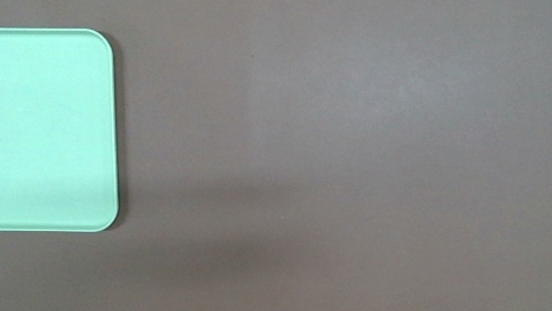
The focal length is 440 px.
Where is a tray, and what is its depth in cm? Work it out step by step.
Position in the image: (28, 121)
Edges: (28, 29), (28, 230)
Size in the image = 230 - 29 = 201 px
True size: about 26.8 cm
Depth = focal length * true size / size in the image = 440 * 26.8 / 201 = 58.7 cm
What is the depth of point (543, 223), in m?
0.593
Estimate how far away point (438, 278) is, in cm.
60.4
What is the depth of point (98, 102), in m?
0.580
